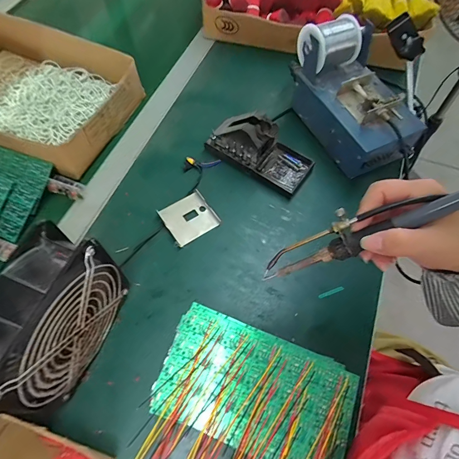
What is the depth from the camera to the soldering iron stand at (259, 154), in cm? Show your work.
Opposite edges: (221, 123), (306, 179)
Real size across the view ~ 15.3 cm
Size in the image = sqrt((306 - 221)**2 + (179 - 123)**2) = 102 px
Focal length ~ 320 px
Depth = focal length * real size / size in the image = 320 * 15.3 / 102 = 48.0 cm
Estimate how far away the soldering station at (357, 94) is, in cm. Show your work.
Opposite edges: (308, 23), (385, 164)
Real size across the view ~ 24.4 cm
Size in the image = sqrt((385 - 308)**2 + (164 - 23)**2) = 161 px
Depth = focal length * real size / size in the image = 320 * 24.4 / 161 = 48.5 cm
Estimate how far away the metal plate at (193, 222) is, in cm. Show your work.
Opposite edges: (168, 230), (209, 206)
Real size across the view ~ 6.9 cm
Size in the image = sqrt((209 - 168)**2 + (230 - 206)**2) = 48 px
Depth = focal length * real size / size in the image = 320 * 6.9 / 48 = 46.0 cm
